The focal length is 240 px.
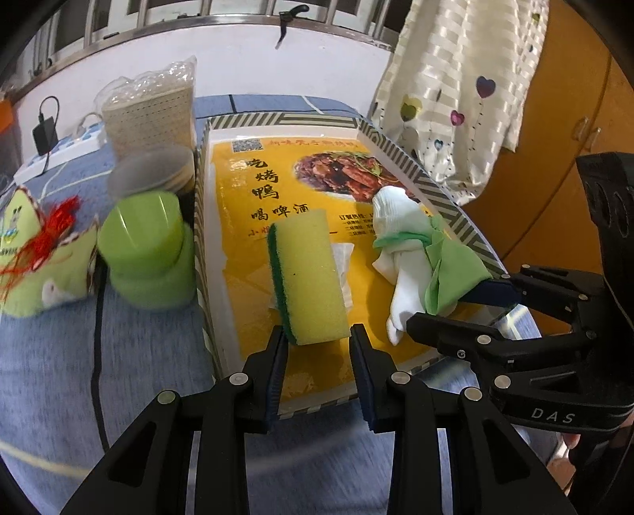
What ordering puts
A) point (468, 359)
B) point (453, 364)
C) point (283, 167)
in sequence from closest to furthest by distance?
point (468, 359) < point (453, 364) < point (283, 167)

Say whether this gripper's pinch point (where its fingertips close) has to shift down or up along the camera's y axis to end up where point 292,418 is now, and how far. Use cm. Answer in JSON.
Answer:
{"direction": "down", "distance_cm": 4.2}

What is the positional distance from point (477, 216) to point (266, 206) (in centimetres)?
92.1

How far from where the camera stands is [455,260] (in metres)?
0.145

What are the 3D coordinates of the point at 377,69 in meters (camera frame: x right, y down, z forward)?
(0.160, -0.530, 0.473)

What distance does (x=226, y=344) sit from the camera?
12.8cm

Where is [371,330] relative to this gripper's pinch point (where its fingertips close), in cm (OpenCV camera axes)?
(3.4, 0.4, 1.7)

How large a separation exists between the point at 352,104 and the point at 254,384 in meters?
0.683

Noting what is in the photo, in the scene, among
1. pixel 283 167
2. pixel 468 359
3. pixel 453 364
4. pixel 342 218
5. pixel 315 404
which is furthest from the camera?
pixel 283 167

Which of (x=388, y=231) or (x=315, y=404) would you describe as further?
(x=388, y=231)

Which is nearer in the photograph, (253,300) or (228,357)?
(228,357)

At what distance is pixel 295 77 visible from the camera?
43.9cm

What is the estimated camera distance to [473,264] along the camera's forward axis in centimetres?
14.0

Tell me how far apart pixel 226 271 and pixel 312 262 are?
79 mm

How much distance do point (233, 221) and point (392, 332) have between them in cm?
14.4

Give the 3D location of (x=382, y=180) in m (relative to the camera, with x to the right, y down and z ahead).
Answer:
(0.077, -0.105, 0.267)

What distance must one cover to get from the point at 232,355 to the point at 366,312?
0.087 meters

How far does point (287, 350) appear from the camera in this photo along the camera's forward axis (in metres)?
0.106

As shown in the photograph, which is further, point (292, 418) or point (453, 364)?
point (453, 364)

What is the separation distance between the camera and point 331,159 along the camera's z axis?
0.895 feet

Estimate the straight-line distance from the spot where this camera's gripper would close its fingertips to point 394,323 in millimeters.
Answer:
48

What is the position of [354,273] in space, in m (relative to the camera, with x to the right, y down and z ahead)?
(0.027, 0.003, 0.172)

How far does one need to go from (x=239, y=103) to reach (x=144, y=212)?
40.4 cm

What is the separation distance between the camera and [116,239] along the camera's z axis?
0.295ft

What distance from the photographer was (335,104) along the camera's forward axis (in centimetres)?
46.0

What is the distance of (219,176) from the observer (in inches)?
8.76

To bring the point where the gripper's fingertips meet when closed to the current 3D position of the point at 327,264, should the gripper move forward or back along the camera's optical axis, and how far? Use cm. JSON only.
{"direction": "back", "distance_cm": 2.7}
